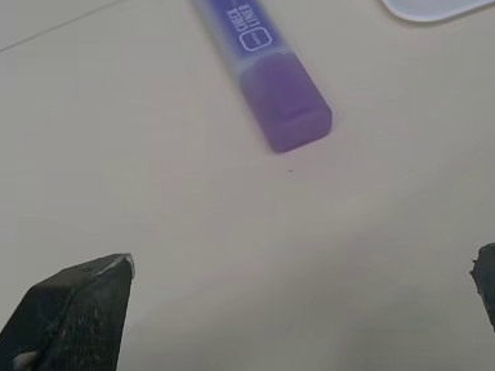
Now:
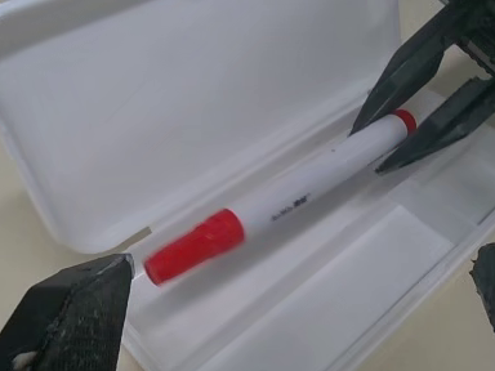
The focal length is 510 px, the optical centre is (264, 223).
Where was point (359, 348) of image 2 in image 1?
out of view
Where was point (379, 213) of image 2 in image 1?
out of view
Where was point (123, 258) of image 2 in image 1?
on the gripper
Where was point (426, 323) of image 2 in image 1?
out of view
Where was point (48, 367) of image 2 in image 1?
on the gripper
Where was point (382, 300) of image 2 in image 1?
out of view
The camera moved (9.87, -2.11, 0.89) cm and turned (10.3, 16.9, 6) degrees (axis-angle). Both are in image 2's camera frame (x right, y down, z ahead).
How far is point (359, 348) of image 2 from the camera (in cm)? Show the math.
In image 1: out of view, so can't triangulate
Depth by eye ≈ 19.1 cm
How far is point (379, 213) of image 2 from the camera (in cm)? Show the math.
In image 1: out of view, so can't triangulate
Depth by eye ≈ 23.1 cm
